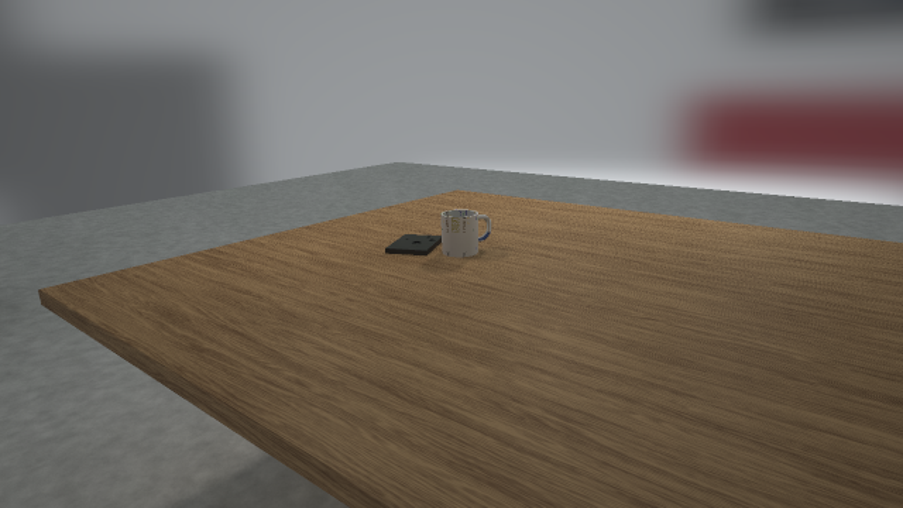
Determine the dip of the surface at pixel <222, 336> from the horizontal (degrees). 0
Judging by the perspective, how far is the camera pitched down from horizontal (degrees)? 16
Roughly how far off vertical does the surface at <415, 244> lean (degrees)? 88
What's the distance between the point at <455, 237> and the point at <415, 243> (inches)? 5
